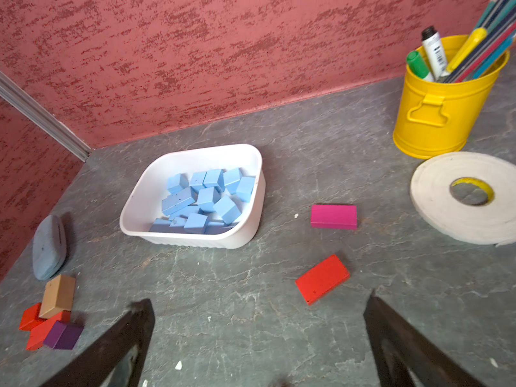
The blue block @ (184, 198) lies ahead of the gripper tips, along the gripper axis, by 28.2cm.
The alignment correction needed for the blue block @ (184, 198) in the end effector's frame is 13.4cm left and 10.1cm down.
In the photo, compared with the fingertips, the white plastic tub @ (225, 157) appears higher.
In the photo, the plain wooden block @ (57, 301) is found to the left of the gripper.
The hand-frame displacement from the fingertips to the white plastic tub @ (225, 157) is 6.0cm left, 4.1cm down and 31.7cm forward.
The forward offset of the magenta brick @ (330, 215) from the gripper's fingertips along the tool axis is 19.5cm.
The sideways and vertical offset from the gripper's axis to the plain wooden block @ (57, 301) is 33.2cm left and 22.8cm down.
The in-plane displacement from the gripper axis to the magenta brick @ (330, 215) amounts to 10.1cm right and 7.8cm down.
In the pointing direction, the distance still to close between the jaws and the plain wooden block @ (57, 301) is 17.9cm.
